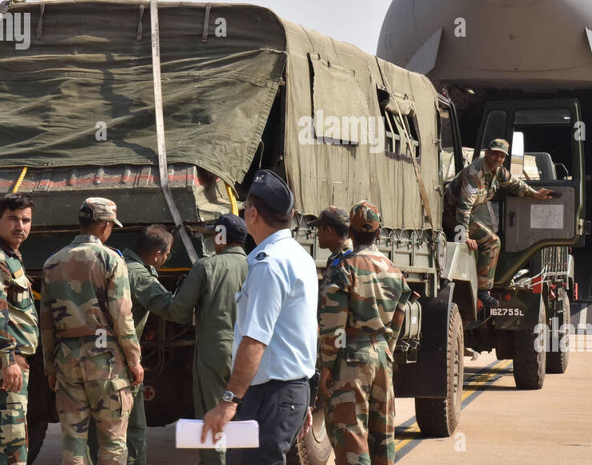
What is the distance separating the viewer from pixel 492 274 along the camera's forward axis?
1191cm

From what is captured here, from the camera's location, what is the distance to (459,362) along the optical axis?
10.3m

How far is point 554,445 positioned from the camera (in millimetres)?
9844

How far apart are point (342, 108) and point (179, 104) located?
1402 mm

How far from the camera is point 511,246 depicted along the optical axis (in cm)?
1259

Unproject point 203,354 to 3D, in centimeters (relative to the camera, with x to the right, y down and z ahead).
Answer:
(-51, 67, 673)

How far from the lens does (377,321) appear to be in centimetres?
664

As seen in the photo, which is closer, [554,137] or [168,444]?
[168,444]

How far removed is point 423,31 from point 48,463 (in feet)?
31.5

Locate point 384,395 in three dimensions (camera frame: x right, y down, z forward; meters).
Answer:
(0.48, 0.89, 6.69)

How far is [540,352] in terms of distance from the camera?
45.3ft

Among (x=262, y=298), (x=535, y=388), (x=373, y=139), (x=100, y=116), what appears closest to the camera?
(x=262, y=298)

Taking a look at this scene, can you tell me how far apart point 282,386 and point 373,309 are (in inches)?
66.9

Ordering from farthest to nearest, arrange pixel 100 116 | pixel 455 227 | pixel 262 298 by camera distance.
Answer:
pixel 455 227
pixel 100 116
pixel 262 298

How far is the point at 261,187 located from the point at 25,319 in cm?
194

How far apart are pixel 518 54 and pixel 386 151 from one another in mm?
7163

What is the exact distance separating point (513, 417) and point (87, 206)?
634 centimetres

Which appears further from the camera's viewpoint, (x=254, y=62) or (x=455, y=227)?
(x=455, y=227)

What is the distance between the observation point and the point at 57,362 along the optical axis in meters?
6.42

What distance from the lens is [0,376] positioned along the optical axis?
6346 millimetres

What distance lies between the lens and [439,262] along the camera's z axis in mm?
10028

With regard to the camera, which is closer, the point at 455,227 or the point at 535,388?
the point at 455,227

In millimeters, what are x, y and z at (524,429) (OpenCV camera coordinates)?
(2027, 1745, 10803)
